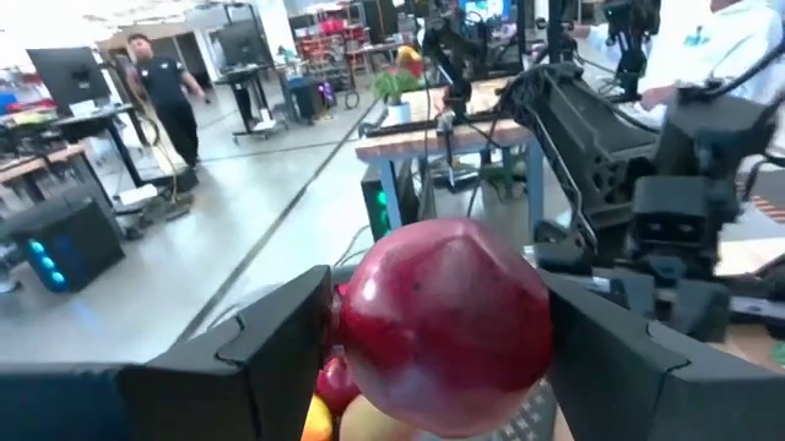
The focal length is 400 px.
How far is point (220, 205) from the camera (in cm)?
354.3
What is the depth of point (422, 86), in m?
1.816
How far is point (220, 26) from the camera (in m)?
4.720
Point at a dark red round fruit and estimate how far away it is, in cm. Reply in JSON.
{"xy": [445, 330], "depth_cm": 7.2}
